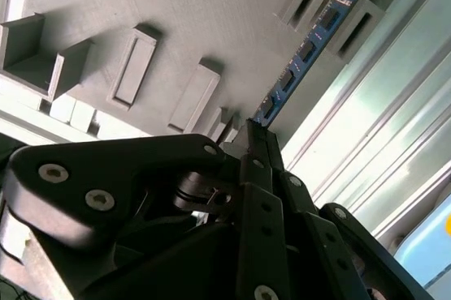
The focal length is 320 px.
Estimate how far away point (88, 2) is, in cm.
20.5
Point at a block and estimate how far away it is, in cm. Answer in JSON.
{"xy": [140, 48], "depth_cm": 21.1}
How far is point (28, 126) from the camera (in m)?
0.265
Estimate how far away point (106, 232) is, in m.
0.069
